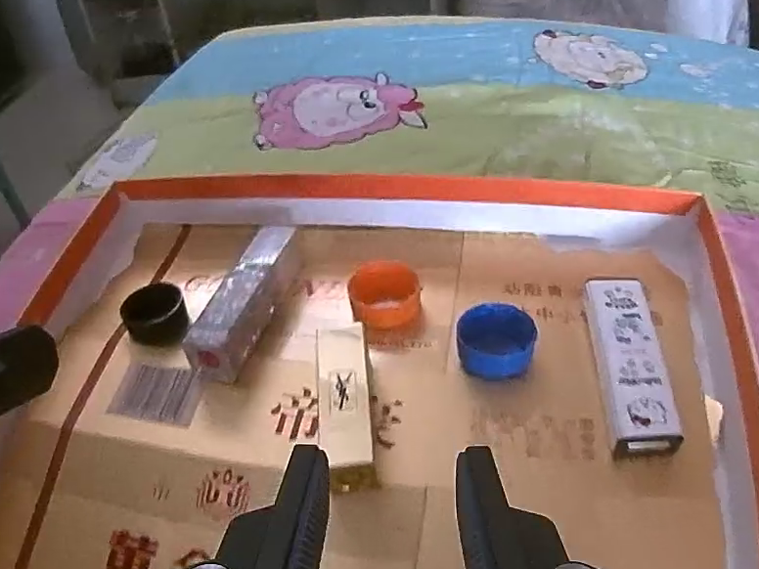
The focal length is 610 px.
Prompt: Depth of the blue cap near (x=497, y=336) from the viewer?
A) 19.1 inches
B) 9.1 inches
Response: B

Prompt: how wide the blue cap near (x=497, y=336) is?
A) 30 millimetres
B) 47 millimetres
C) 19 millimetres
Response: A

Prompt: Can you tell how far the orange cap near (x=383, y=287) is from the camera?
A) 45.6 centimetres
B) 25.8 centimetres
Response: B

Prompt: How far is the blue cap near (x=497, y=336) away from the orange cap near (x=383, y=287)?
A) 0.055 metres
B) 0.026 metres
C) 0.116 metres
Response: A

